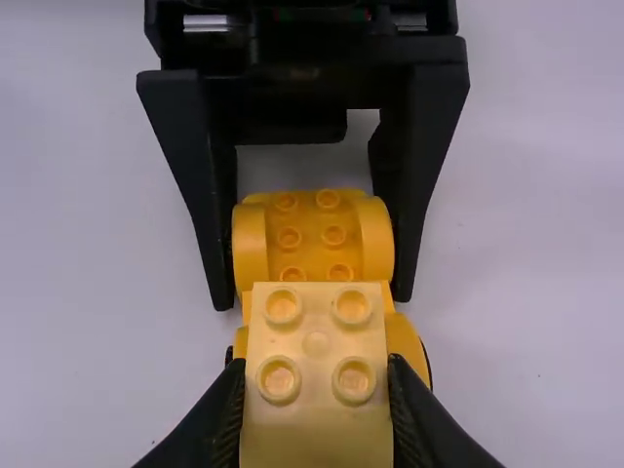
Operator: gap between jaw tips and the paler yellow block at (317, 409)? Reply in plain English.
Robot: Straight-line range from the fingertips to the paler yellow block at (317, 409): 0.015 m.
